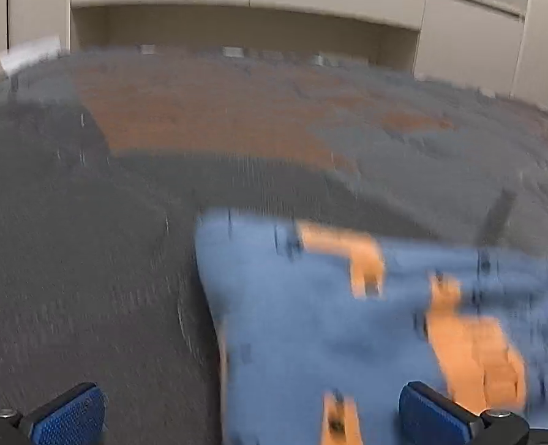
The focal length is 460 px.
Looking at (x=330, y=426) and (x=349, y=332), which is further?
(x=349, y=332)

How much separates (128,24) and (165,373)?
2.02m

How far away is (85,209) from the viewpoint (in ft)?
1.01

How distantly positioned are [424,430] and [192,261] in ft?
0.59

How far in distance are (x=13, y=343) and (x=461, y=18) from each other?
1871 mm

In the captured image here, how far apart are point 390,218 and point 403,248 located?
0.14m

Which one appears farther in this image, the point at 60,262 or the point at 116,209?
the point at 116,209

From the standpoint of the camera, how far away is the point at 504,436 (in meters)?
0.08

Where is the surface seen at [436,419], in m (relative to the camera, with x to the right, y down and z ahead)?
(0.043, 0.050, 0.105)

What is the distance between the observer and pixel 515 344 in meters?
0.17

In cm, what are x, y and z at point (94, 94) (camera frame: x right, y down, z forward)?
(-26.5, -19.8, 63.5)

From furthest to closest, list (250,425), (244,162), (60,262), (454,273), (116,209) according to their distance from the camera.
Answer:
(244,162), (116,209), (60,262), (454,273), (250,425)

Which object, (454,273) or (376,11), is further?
(376,11)

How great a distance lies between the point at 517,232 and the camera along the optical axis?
0.36 meters

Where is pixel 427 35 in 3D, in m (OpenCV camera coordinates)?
(0.601, -0.746, 1.626)

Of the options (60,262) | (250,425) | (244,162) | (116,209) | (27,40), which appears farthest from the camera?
(27,40)

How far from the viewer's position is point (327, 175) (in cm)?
41.5

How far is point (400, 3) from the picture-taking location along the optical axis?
1564 mm

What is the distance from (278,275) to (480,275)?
9.9cm

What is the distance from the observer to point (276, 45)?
1962mm

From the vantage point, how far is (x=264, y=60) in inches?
42.02

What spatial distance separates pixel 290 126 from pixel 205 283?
0.40m

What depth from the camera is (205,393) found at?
174 millimetres
